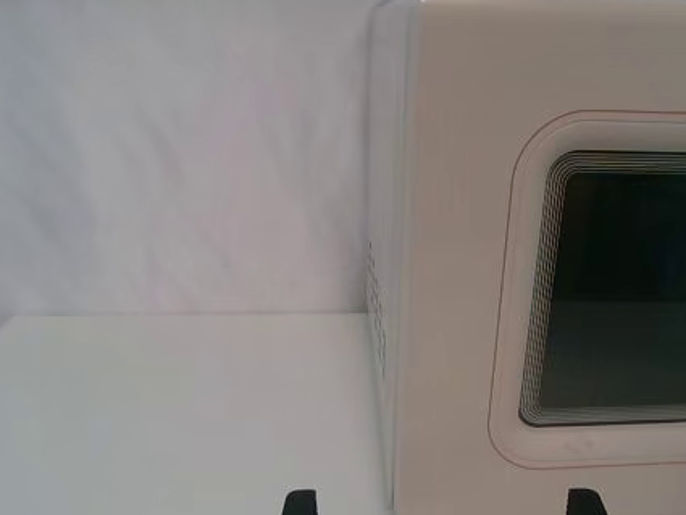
Taking depth into account, the spot at column 284, row 89 and the spot at column 365, row 372 are 22.9 centimetres apart.
The spot at column 304, row 304 and the spot at column 462, row 485 sit about 31.7 centimetres from each other.
Measured from the camera, the spot at column 368, row 150 is 52.9 centimetres away.
The spot at column 304, row 304 is at a depth of 58.2 centimetres.
In camera coordinates, the spot at column 365, row 372 has a depth of 47.7 centimetres.
The depth of the spot at column 284, row 89 is 51.5 centimetres.
The spot at column 128, row 349 lies at roughly 51.4 centimetres from the camera.
The nearer to the camera, of the spot at column 462, row 485 and the spot at column 315, row 184, is the spot at column 462, row 485.
